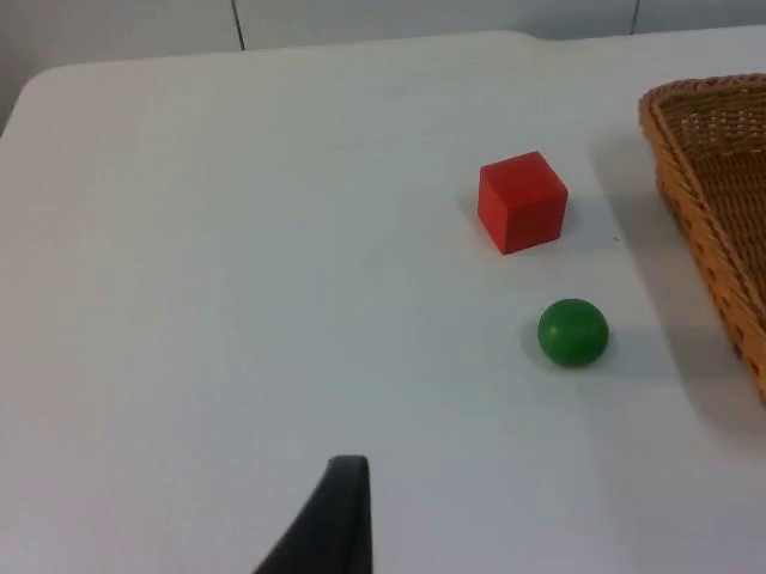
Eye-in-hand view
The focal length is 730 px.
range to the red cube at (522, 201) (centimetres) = 51
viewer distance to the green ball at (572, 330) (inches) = 18
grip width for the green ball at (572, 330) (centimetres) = 4
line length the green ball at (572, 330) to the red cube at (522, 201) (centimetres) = 11
